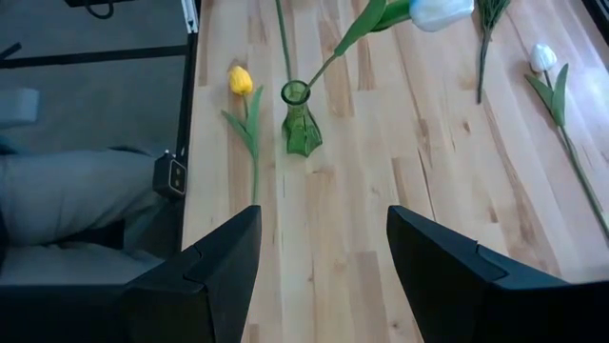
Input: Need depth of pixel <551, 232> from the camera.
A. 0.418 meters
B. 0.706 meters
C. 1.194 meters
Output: A
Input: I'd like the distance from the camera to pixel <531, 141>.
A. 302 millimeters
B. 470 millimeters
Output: B
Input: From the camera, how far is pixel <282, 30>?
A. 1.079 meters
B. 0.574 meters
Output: B
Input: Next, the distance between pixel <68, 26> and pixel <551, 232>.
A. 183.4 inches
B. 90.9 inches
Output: B
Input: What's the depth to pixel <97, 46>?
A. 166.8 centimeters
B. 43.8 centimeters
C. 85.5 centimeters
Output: A
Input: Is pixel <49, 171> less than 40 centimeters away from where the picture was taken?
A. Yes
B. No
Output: B
